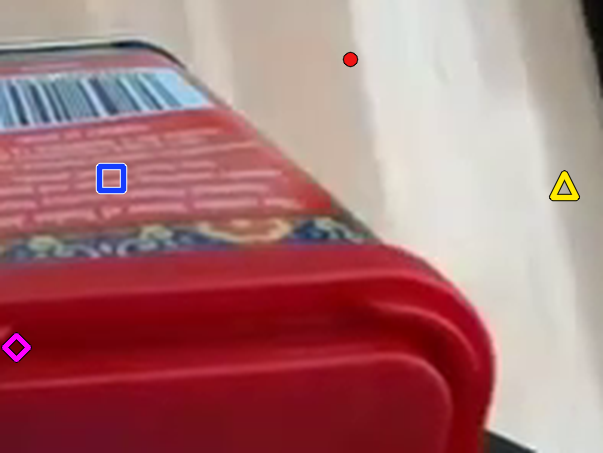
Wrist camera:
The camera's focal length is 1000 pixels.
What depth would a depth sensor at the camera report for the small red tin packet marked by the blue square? ~9.0 centimetres
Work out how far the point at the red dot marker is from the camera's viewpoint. ~34.2 centimetres
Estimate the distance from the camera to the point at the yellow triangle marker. ~37.8 centimetres
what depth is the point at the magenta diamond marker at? ~6.6 centimetres
